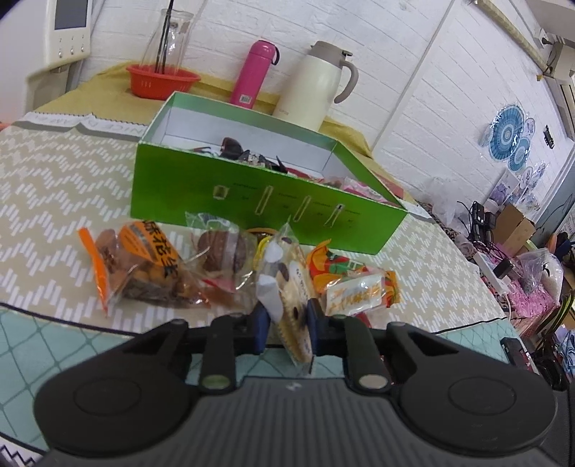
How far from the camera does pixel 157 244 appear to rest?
5.45 inches

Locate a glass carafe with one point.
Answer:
(172,50)

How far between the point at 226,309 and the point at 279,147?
303 millimetres

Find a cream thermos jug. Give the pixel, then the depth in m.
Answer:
(320, 86), 0.581 m

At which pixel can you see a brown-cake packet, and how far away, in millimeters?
(221,252), 176 millimeters

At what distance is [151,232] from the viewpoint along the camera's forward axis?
0.140 m

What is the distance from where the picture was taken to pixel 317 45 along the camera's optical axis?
54.0 cm

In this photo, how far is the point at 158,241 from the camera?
0.141 meters

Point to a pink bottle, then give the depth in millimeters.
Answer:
(255, 72), 556 millimeters

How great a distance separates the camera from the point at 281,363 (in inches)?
6.36

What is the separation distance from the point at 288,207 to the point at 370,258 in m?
0.133

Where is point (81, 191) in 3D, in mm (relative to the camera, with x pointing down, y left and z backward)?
(-45, 201, -188)

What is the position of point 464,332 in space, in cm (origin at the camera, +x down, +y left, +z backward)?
(11.7, -21.2, -27.4)

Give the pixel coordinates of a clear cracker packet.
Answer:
[289, 287]

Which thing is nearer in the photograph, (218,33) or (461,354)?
(461,354)

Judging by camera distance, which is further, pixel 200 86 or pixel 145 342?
pixel 200 86

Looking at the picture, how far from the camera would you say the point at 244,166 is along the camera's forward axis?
0.196 m

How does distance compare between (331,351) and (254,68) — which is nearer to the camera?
(331,351)

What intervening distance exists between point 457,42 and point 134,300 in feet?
3.612

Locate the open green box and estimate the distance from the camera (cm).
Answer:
[266, 187], 21.4 cm

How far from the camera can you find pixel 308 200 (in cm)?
23.5

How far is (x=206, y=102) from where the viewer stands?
32.7 centimetres

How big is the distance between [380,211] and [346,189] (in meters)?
0.045
